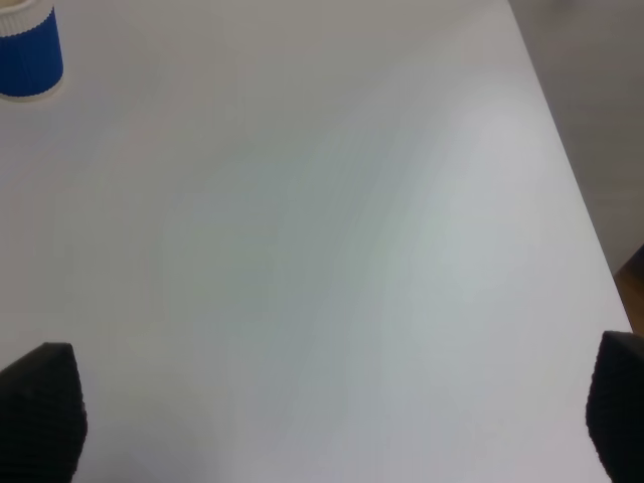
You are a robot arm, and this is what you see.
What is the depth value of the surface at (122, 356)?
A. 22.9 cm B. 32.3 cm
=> B
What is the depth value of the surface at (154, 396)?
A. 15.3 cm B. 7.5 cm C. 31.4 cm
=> C
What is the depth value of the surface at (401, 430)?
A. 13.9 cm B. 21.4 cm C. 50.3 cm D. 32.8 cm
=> D
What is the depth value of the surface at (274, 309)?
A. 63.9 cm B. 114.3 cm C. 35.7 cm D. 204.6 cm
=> C
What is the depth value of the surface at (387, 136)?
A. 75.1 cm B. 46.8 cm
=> B
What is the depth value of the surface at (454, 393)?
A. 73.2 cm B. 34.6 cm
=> B
